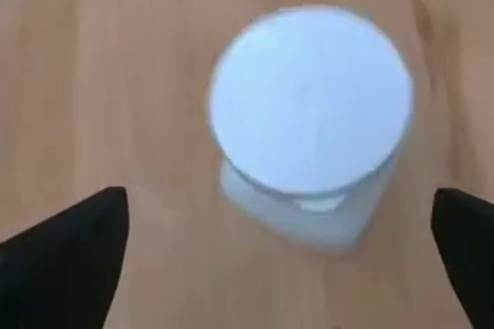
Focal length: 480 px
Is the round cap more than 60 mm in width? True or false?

false

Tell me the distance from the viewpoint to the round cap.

The picture puts the round cap at a depth of 95 mm.

